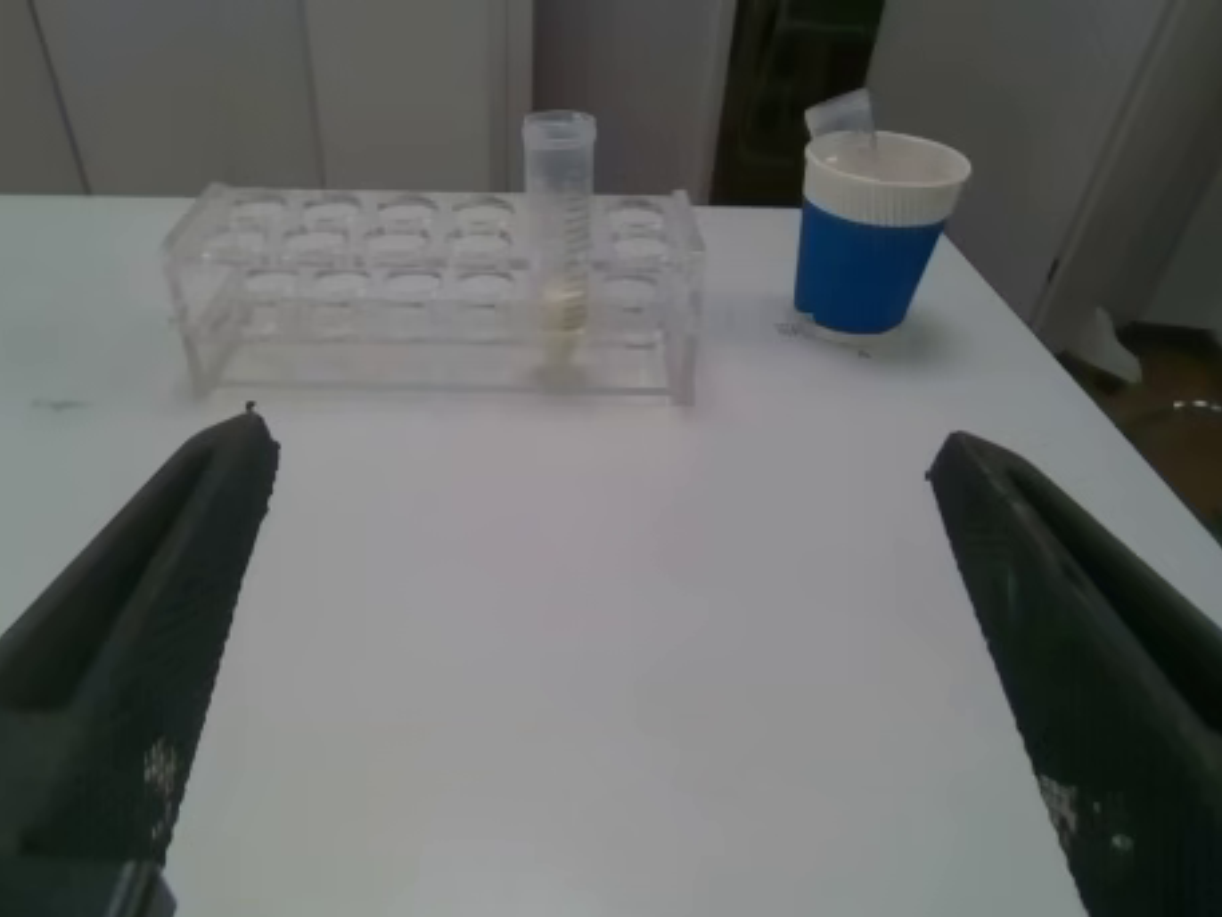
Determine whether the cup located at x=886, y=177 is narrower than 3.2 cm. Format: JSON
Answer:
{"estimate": false}
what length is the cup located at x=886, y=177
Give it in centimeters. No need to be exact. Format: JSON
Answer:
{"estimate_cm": 10}
